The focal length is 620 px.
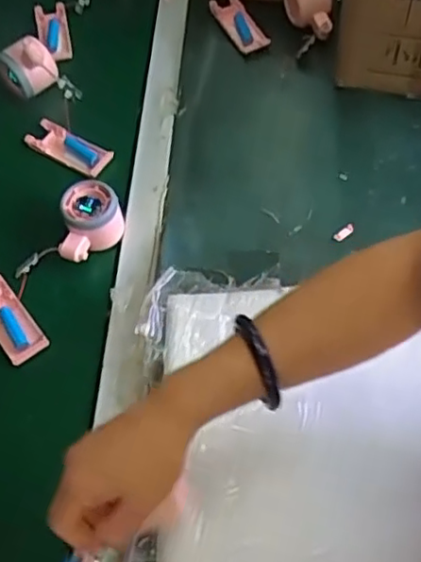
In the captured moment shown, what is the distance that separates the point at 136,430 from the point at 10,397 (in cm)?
36.0

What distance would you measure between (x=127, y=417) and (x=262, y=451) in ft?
0.545

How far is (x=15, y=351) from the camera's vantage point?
632 millimetres

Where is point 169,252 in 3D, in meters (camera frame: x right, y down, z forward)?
(-0.043, -0.029, 0.694)

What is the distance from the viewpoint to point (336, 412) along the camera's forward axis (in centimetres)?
51.5

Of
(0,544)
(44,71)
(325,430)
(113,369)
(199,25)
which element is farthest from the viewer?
(199,25)

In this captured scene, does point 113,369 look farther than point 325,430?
Yes

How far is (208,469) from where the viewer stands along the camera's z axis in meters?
0.526

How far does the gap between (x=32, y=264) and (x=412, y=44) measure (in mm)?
486

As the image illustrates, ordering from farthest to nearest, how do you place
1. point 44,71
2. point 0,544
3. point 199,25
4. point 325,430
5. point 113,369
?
point 199,25 → point 44,71 → point 0,544 → point 113,369 → point 325,430

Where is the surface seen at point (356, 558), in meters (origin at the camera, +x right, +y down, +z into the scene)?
(0.124, 0.236, 0.505)

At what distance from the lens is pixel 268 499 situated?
20.61 inches

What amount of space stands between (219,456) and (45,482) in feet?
0.879

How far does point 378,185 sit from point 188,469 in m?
0.397

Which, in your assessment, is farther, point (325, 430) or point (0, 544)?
point (0, 544)

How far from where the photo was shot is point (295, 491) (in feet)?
1.711

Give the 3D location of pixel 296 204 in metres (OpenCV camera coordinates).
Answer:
(0.099, -0.084, 0.706)

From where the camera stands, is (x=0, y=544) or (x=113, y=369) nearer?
(x=113, y=369)

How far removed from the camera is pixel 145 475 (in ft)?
1.294

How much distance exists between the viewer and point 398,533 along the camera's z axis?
503 millimetres

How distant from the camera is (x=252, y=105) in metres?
0.778

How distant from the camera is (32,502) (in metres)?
0.695

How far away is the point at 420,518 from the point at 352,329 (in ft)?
0.632
